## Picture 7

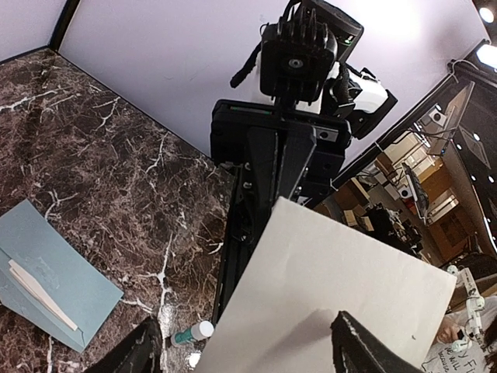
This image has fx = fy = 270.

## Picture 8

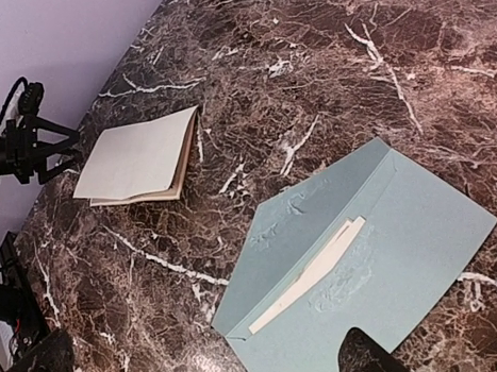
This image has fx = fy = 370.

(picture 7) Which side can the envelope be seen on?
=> left
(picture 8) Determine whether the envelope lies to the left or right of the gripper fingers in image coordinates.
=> right
